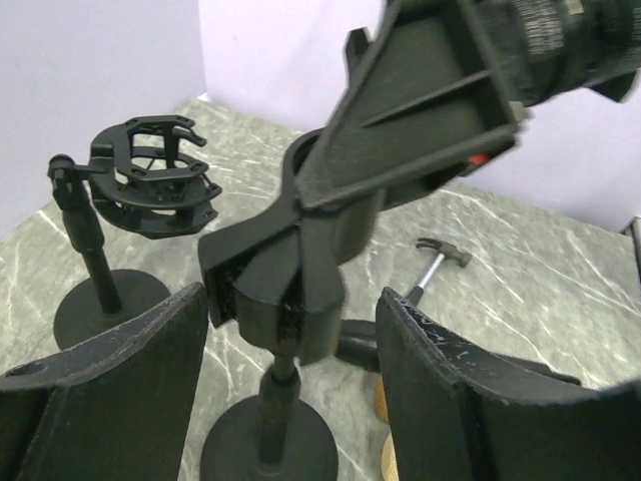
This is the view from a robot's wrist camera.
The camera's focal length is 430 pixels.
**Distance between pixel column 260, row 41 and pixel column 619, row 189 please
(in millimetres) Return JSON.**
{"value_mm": 565}

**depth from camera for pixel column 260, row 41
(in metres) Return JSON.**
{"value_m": 0.662}

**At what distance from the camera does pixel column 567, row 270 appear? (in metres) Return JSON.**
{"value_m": 0.541}

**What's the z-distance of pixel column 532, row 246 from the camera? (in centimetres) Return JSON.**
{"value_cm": 56.5}

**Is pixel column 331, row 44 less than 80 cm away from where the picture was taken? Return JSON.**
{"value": true}

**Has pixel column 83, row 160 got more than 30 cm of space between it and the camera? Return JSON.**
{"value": true}

